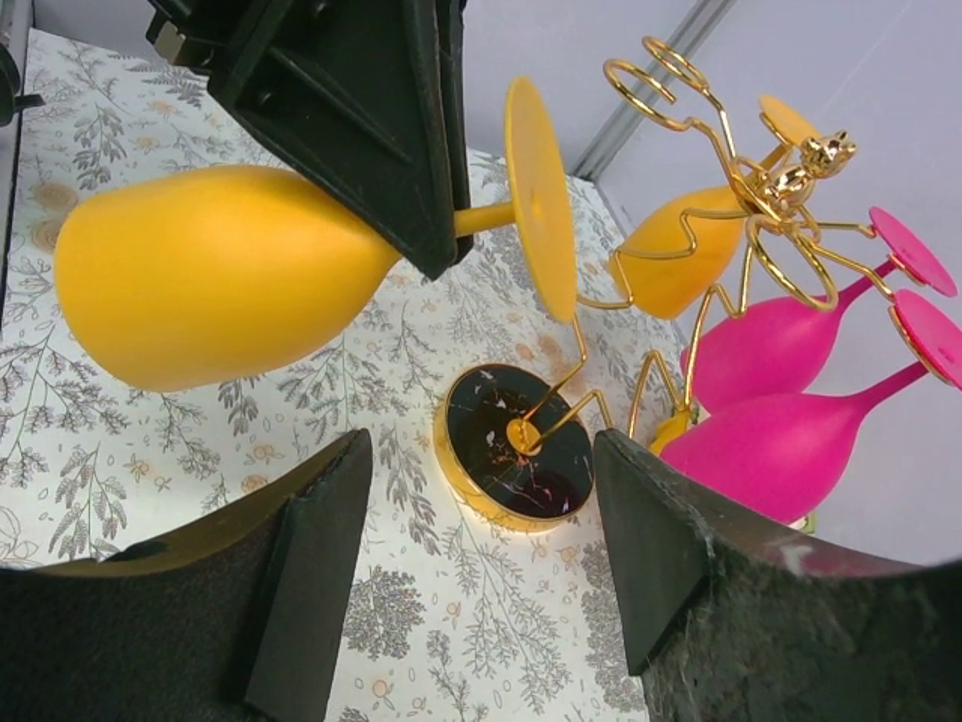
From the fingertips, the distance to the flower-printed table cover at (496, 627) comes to 32 cm.
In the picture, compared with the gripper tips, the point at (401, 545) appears lower.
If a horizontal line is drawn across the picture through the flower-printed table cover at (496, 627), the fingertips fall above it.
